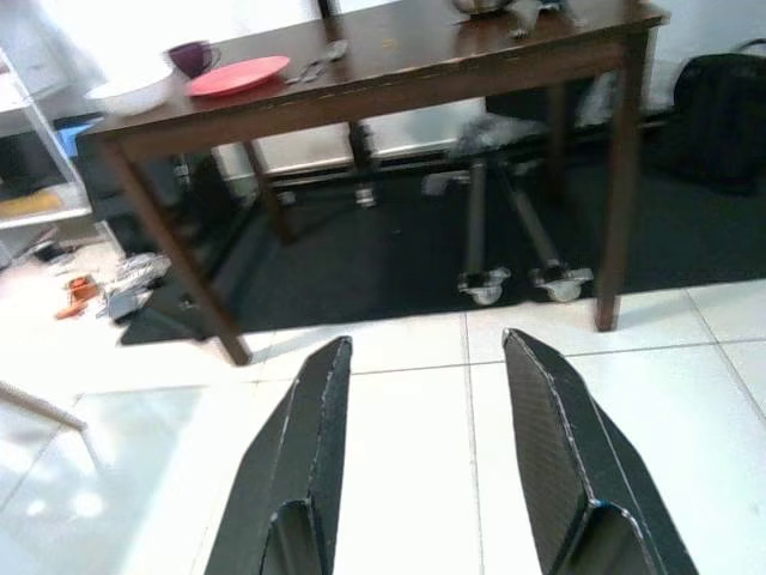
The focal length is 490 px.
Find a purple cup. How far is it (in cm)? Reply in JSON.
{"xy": [198, 56], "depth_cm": 99.6}
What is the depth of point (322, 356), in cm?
9.8
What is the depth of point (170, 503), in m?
0.97
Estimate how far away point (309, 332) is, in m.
1.28
